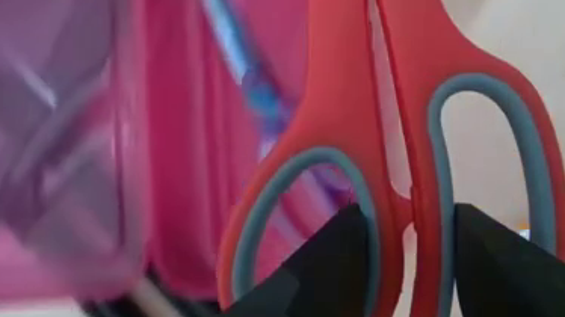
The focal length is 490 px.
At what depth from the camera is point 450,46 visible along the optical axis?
9.5 centimetres

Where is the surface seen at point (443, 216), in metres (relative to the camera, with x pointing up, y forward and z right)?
(-0.012, 0.095, 0.032)

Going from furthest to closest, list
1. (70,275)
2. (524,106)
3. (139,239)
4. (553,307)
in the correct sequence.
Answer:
(70,275)
(139,239)
(524,106)
(553,307)

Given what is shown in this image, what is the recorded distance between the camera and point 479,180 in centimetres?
23.6

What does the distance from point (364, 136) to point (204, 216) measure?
0.745 feet

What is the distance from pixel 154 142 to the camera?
0.306m

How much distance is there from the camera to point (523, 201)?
0.225 meters

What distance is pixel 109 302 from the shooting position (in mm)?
344

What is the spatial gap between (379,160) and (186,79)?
9.44 inches

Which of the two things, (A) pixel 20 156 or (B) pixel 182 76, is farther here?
(A) pixel 20 156

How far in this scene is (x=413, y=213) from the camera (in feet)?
0.324

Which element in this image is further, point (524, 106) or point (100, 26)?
point (100, 26)

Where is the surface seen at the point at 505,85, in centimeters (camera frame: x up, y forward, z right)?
(1.4, 9.1, 4.4)

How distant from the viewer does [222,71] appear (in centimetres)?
30.9

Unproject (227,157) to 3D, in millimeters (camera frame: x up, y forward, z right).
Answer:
(1, 304, -32)

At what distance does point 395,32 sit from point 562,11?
16.7 centimetres

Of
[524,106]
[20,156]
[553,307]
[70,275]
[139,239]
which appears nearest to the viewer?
[553,307]

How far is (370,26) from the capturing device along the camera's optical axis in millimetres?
103

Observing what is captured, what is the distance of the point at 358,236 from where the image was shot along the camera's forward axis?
8.9cm

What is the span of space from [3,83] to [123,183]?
0.115 metres

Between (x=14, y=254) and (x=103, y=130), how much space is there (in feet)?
0.321

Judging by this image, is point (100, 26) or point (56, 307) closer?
point (100, 26)

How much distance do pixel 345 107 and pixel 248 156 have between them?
7.75 inches
